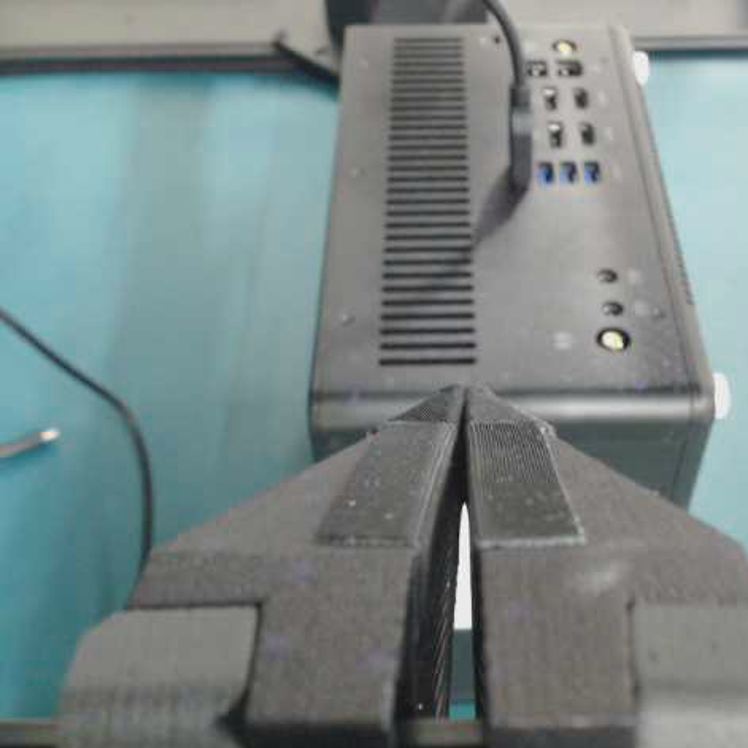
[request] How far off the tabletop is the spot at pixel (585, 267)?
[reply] 199 mm
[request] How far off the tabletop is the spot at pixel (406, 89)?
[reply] 198 mm
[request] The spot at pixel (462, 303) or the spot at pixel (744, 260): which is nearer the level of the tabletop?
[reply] The spot at pixel (744, 260)
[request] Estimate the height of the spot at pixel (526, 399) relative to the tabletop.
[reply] 196 mm
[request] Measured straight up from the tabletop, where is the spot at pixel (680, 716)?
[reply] 366 mm
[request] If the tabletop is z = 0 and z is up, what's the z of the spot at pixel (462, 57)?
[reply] 199 mm
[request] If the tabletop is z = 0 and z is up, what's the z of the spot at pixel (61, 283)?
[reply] 0 mm
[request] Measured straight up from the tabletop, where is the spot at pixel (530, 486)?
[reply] 352 mm
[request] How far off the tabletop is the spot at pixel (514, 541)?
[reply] 361 mm
